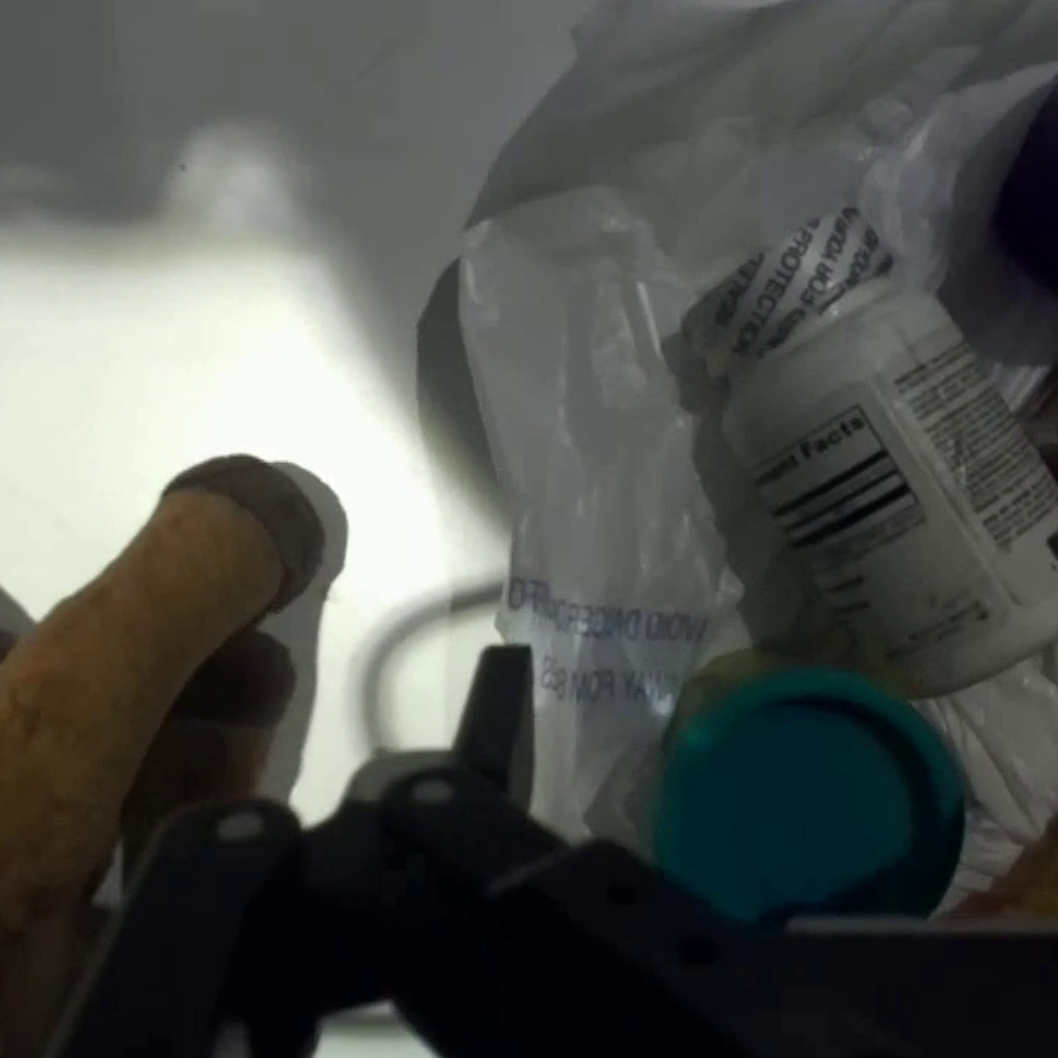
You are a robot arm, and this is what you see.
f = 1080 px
Question: How far is the white bottle seen at (925, 501) away from the teal-lidded tub seen at (810, 792), in metres? Just the number.
Answer: 0.052

Question: Can u tell how long the white bottle is
(Unit: metres) Just the number.
Answer: 0.082

Question: Please work out how wide the white bottle is. (Unit: metres) Just the number.
Answer: 0.045

Question: Distance of the white bottle from the lens, in metres? Just the number.
Answer: 0.181

